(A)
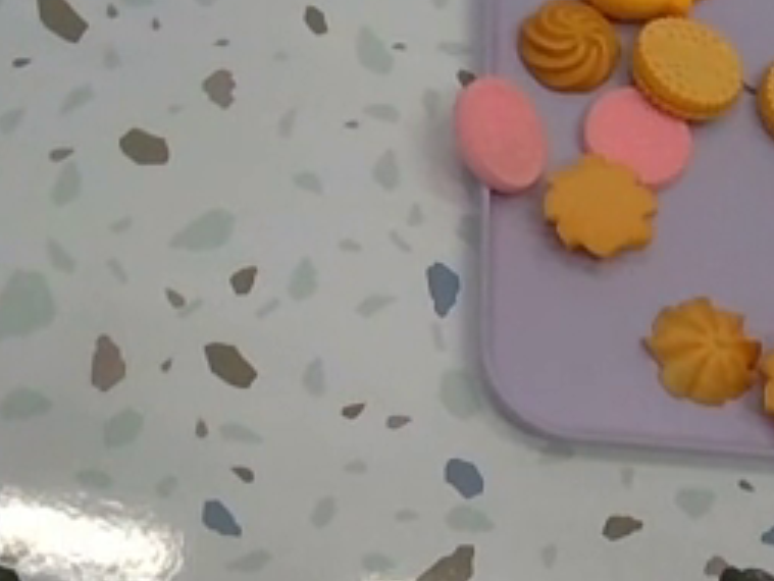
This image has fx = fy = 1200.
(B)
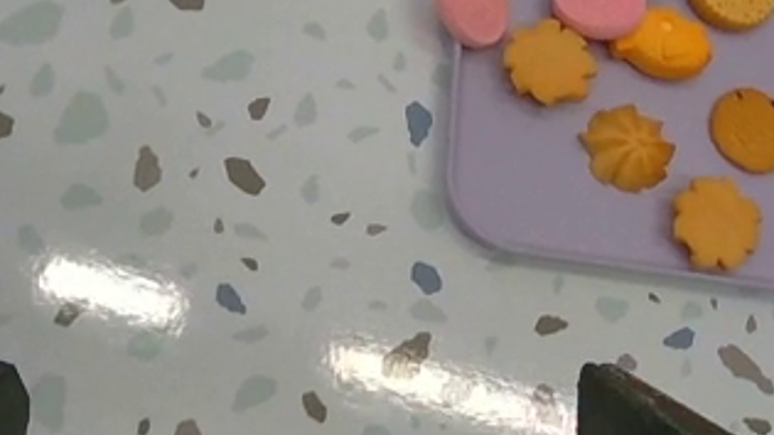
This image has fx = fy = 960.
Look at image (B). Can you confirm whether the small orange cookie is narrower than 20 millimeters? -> no
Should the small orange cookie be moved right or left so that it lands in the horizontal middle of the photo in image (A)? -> left
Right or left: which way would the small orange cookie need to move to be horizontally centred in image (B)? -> left
